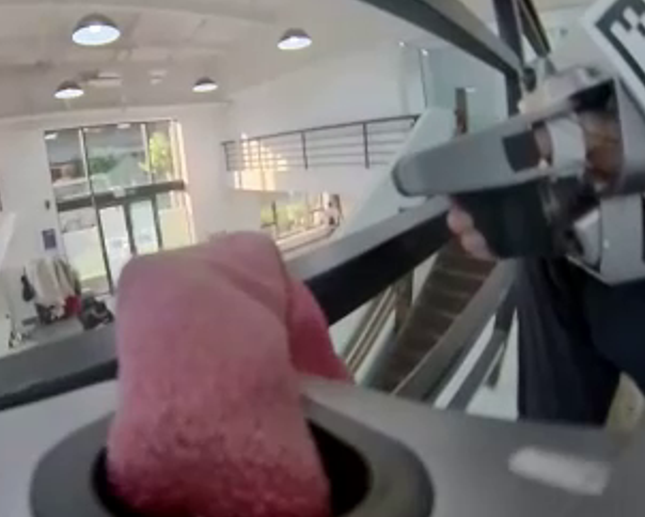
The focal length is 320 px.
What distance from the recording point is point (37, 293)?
4.894 meters

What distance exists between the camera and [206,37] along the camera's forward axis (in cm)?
501.5

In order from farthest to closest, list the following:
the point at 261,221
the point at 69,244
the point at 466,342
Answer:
1. the point at 261,221
2. the point at 69,244
3. the point at 466,342

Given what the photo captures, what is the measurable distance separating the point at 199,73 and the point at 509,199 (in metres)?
7.789

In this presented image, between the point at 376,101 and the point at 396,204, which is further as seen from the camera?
the point at 376,101

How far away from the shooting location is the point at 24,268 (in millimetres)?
4693

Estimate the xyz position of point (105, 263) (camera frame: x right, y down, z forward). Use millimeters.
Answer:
(-4900, 261, 6280)

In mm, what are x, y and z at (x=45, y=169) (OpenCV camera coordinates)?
(-5509, -1710, 4719)

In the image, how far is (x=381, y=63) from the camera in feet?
16.481

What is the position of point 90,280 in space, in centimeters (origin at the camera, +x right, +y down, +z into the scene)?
(-514.7, 68.2, 605.2)

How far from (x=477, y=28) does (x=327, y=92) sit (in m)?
6.058

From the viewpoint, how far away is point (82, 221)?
5634mm

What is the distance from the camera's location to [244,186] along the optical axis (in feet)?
24.238

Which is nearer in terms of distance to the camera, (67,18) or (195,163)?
(67,18)

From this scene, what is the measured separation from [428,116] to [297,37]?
2.215 m

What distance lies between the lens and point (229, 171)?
24.744 ft

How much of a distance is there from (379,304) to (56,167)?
6.569m

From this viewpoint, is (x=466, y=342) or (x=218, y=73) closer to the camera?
(x=466, y=342)

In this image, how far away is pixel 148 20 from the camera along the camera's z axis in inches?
152.37

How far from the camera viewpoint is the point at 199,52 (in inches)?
217.26

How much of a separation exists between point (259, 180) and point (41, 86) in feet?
16.942

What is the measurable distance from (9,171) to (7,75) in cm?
196.5

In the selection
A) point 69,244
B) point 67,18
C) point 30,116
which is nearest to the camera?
point 67,18
